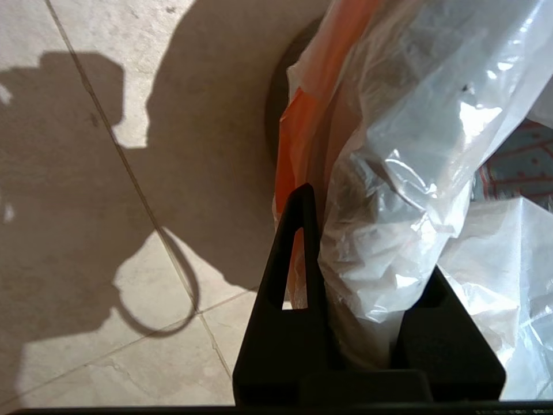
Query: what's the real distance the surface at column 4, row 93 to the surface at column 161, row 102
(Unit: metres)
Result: Around 0.101 m.
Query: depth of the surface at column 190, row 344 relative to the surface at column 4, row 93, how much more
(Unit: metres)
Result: Around 0.098 m.
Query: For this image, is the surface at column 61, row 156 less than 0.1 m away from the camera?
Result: No.
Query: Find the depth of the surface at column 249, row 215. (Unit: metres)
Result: Around 0.349 m.
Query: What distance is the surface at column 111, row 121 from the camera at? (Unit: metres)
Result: Around 0.294 m.
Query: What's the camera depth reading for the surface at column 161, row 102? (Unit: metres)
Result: Around 0.301 m.
